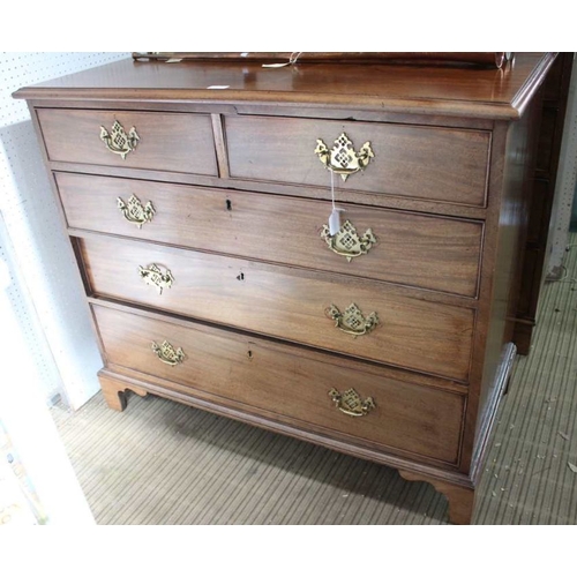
To grasp the brass drawer handle located at (x=344, y=156), what opening width is needed (meters)? Leave out the unit. Answer: 0.10
What's the span of the string on tag located at (x=335, y=210) along its longest direction (meters)? Leave out the unit. Answer: 0.13
What does the drawer front located at (x=285, y=232) measure lengthwise (meters)? Leave out the unit. Answer: 0.86
Checking: how far is the brass drawer handle located at (x=344, y=156) from my camera right now (meters)? Leave out the unit. Answer: 1.75
distance camera the drawer front located at (x=285, y=232)
Give it in meters. Leave out the unit. Answer: 1.91
